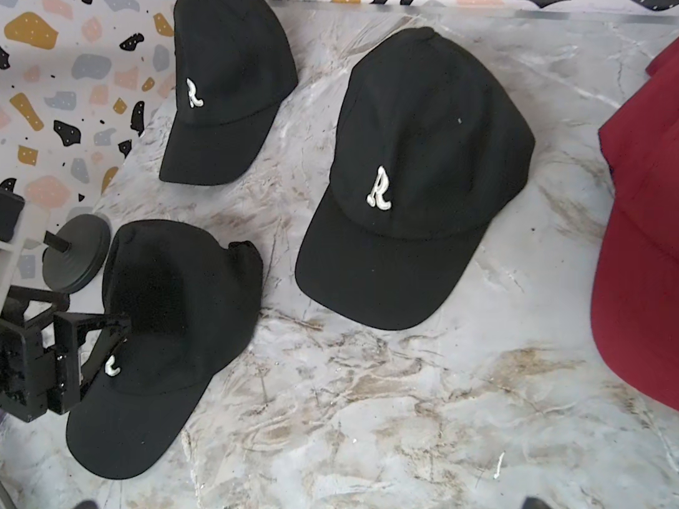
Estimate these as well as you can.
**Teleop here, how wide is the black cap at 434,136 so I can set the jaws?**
Approx. 16 centimeters.

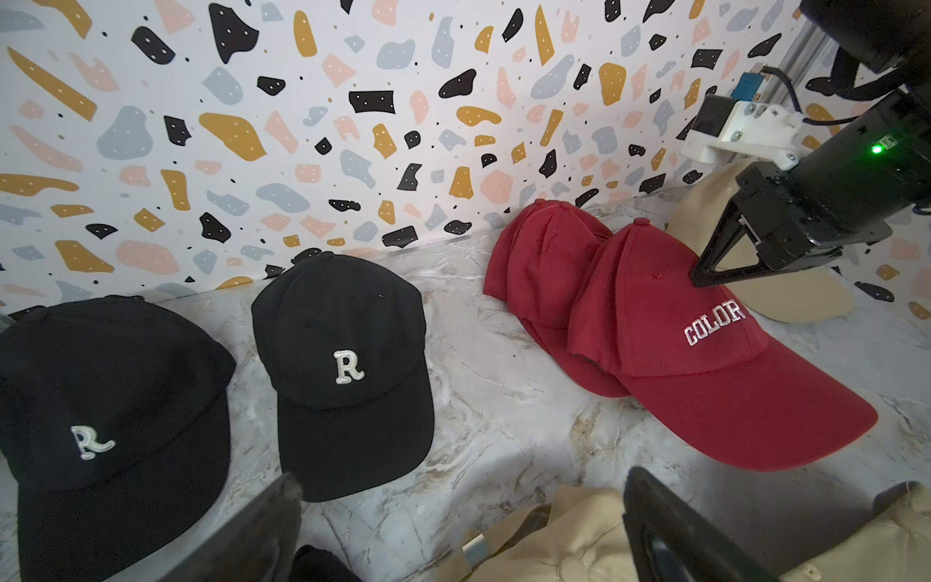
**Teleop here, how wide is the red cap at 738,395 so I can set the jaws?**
Approx. 12 centimeters.

